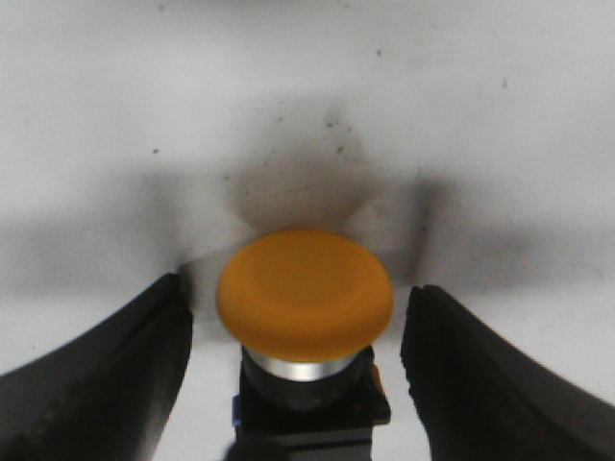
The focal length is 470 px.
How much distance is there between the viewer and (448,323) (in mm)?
99

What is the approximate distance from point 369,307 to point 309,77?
0.05 metres

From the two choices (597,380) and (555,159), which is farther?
(597,380)

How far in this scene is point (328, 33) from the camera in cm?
9.7

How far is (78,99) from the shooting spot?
9.8 cm

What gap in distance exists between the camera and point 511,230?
0.13 metres

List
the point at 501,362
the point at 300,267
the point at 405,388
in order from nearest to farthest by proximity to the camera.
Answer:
the point at 501,362, the point at 300,267, the point at 405,388

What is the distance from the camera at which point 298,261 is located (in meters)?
0.10

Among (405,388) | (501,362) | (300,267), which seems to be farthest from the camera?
(405,388)

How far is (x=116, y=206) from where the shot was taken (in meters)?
0.11

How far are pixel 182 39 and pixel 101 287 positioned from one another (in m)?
0.07

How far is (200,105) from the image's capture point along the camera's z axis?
3.99 inches

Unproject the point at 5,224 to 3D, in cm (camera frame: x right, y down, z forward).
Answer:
(-6.9, 0.3, 10.9)

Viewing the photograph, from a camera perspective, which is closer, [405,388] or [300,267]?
[300,267]

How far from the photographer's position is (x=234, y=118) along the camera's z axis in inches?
4.07

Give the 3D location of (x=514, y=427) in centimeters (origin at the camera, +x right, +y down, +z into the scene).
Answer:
(3.2, 3.4, 7.4)

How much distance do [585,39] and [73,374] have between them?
0.393 feet

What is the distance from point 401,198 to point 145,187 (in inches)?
2.42

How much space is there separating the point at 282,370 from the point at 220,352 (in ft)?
0.14

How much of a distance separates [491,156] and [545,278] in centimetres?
4.5

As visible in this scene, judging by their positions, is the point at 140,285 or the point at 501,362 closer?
the point at 501,362

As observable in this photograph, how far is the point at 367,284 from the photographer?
100 mm

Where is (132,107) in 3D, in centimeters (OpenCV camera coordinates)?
(-3.7, -2.2, 10.0)
